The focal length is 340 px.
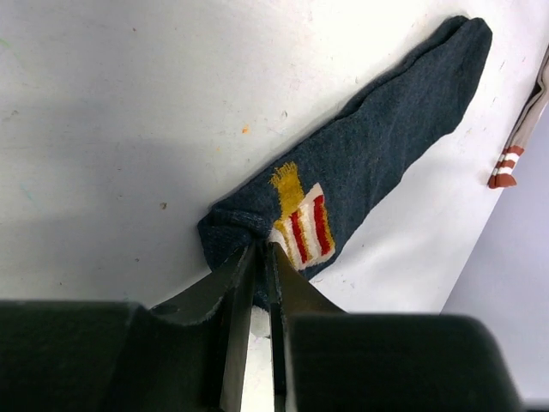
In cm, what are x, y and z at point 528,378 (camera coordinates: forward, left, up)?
(3.0, -2.3, -1.5)

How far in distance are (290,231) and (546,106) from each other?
1.868 feet

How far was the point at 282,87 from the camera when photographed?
0.14 metres

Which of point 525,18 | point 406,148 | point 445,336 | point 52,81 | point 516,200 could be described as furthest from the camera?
point 516,200

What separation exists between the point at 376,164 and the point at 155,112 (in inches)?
5.21

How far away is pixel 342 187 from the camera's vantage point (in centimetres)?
17.8

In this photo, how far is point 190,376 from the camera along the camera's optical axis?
0.06m

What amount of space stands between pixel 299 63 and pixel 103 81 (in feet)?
0.26

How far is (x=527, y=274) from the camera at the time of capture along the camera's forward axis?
1.836 ft

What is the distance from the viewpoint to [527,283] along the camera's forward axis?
56.1 centimetres

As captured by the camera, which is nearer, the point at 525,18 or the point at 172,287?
the point at 172,287

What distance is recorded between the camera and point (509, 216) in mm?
570

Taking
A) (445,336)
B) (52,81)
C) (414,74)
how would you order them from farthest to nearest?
1. (414,74)
2. (52,81)
3. (445,336)

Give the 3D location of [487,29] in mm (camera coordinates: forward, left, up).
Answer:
(224, -145, 120)

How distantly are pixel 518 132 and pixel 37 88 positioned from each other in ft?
1.66

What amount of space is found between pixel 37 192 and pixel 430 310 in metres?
0.60

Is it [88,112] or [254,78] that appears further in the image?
[254,78]

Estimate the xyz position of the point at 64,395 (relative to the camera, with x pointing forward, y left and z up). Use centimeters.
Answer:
(3.1, 1.9, -1.7)

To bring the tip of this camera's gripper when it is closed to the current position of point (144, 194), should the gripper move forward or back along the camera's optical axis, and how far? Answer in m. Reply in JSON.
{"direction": "back", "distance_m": 0.033}

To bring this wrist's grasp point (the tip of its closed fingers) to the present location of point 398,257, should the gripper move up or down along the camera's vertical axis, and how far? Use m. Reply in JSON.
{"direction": "down", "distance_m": 0.031}

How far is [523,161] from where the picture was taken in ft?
1.80

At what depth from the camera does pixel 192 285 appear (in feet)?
0.30

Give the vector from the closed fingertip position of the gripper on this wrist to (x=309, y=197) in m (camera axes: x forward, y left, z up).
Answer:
(0.016, -0.024, 0.023)

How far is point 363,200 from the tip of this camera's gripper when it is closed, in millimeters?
83

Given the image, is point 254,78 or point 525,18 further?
point 525,18

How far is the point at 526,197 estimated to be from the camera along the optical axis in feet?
1.81
